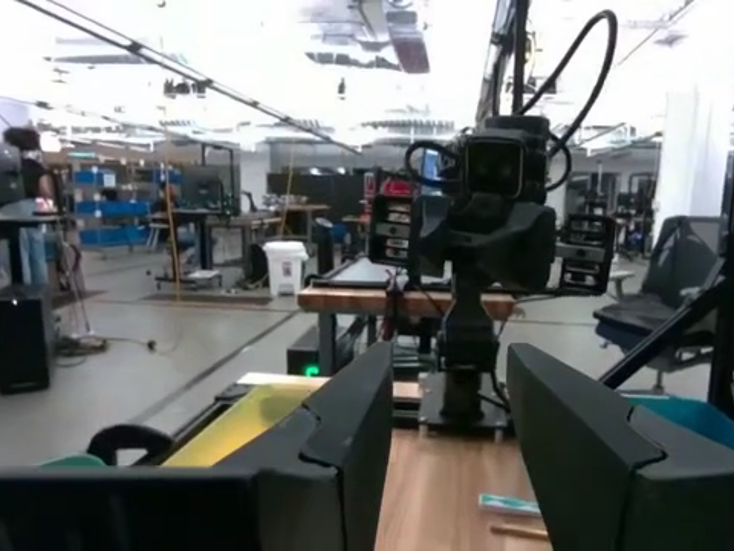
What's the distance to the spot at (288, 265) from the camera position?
roughly 5.42 m
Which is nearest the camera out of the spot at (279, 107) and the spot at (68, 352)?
the spot at (68, 352)
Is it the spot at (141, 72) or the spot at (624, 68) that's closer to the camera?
the spot at (624, 68)
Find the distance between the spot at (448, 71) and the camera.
roughly 5.23 m
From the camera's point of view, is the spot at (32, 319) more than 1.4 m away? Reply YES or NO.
YES
